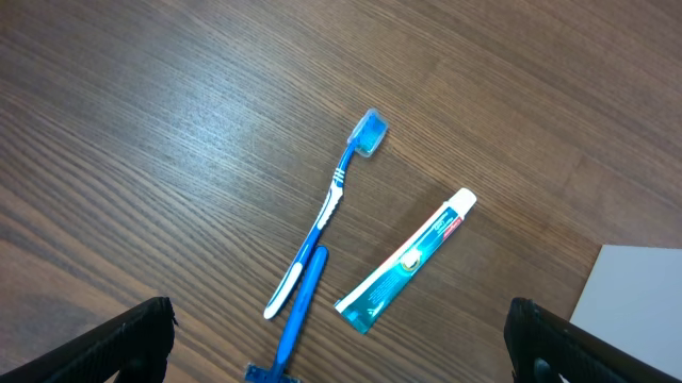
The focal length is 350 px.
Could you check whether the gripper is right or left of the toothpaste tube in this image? Left.
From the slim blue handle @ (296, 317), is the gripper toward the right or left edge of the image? Right.
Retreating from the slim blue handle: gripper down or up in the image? Up.
